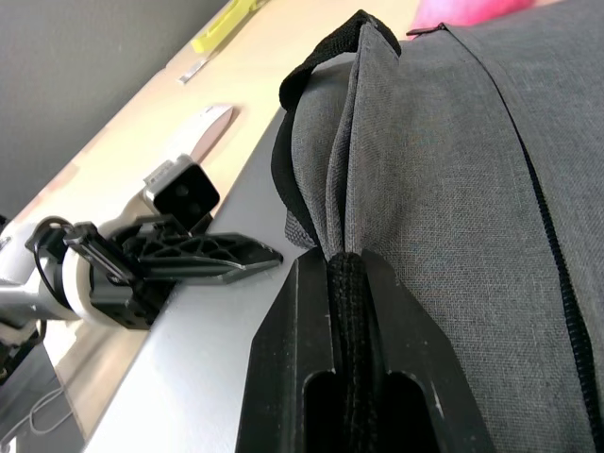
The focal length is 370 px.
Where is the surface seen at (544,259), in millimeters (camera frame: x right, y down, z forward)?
(66, 10, 99)

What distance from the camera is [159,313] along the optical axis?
0.654ft

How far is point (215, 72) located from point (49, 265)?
41.3 cm

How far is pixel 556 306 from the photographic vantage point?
0.299ft

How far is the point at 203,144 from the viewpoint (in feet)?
1.347

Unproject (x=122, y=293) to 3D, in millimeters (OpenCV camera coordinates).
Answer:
(-92, 36, 189)

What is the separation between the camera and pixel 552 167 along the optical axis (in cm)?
11.9

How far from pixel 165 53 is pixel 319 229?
0.728 meters

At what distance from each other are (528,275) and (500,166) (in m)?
0.043

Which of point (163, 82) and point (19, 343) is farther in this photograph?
point (163, 82)

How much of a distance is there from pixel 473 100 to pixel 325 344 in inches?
5.12

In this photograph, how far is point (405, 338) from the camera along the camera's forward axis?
6.4cm

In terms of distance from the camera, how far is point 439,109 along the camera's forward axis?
0.488ft

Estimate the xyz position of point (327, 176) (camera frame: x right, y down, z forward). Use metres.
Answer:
(0.007, -0.013, 0.104)

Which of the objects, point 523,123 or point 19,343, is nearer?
point 523,123

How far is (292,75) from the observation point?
0.474 ft

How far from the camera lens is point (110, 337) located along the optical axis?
0.288 metres

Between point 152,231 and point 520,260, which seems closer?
point 520,260

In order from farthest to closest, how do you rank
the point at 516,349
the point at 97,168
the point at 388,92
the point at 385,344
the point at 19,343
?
1. the point at 97,168
2. the point at 19,343
3. the point at 388,92
4. the point at 516,349
5. the point at 385,344

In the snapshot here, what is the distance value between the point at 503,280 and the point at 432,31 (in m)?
0.198

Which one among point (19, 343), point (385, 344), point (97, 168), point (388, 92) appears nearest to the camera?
point (385, 344)

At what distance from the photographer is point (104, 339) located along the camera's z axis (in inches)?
11.44

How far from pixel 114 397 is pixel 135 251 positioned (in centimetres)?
7.2
